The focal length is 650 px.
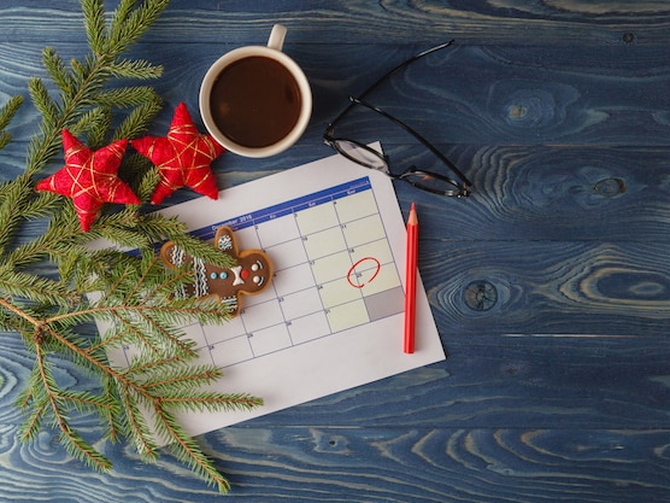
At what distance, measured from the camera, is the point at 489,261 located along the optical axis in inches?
32.9

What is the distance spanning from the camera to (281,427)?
2.76ft

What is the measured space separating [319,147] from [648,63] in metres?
0.43

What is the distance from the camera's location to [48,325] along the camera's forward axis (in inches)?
30.7

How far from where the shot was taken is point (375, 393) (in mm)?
838

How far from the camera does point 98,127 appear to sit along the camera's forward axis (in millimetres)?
789

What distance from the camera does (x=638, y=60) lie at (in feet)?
2.68

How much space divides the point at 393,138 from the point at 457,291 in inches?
8.4

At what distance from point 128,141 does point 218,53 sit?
16cm

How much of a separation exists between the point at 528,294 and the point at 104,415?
55cm

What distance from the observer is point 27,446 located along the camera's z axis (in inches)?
33.5

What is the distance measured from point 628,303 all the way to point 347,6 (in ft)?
1.72

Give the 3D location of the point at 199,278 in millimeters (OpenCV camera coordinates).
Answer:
(-173, 34, 824)

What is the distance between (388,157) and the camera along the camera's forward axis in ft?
2.71

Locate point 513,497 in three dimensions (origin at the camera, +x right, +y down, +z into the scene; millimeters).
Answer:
(233, 320, 838)

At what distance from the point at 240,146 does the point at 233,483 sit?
0.44 m

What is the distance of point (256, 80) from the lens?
770 millimetres

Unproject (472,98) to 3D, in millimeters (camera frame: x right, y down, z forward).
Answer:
(176, -195, 823)
